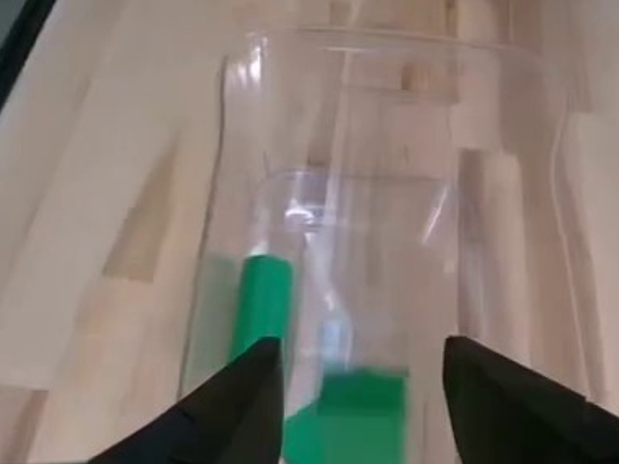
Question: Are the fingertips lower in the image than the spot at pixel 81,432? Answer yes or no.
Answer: no

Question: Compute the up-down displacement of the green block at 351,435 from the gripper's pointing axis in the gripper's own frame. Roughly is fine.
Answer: down 128 mm

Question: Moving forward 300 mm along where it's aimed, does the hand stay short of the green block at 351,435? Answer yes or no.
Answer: no

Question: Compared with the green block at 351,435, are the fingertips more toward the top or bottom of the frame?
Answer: top

